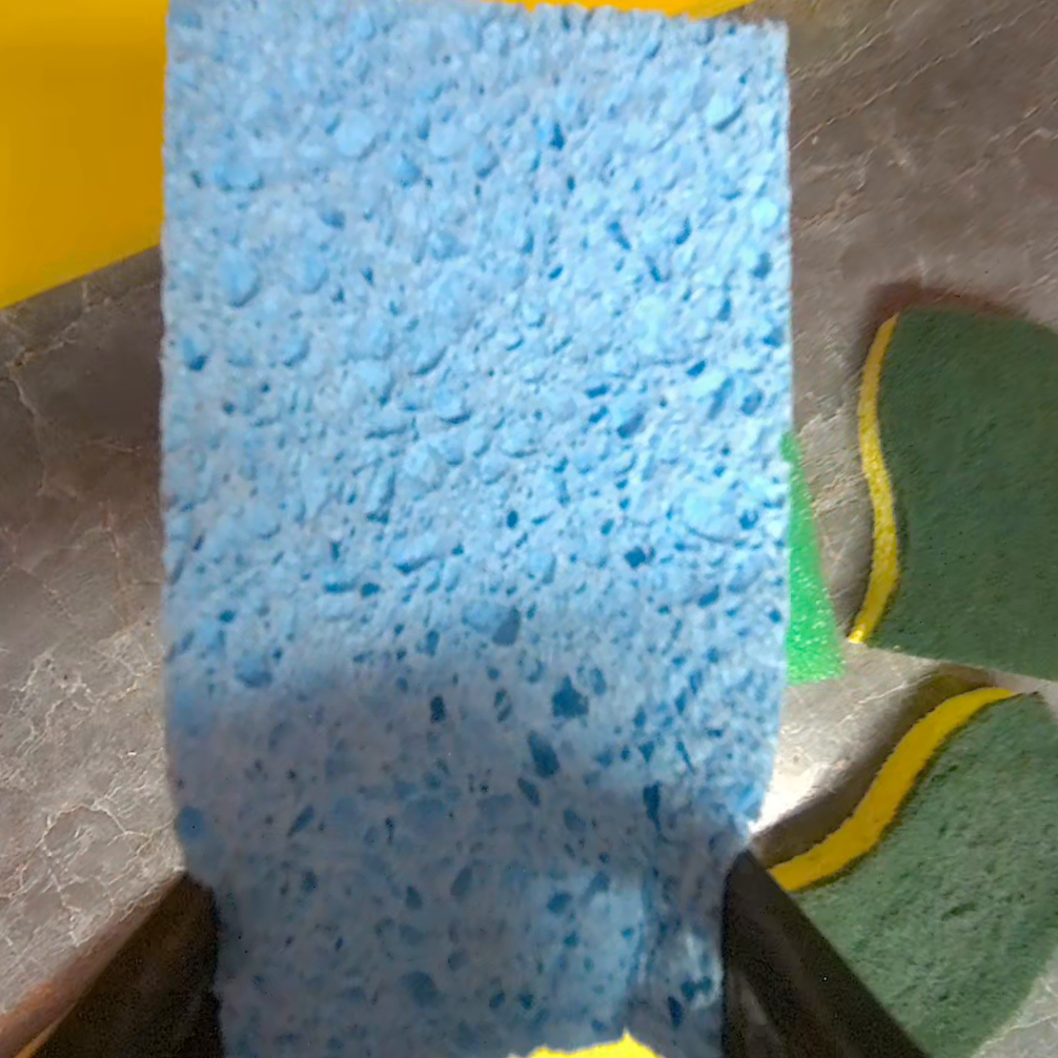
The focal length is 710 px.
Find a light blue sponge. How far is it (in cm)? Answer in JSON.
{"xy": [475, 199], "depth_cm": 8.3}
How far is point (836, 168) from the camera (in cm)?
26.9
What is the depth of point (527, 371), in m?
0.08
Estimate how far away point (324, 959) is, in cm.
7.9
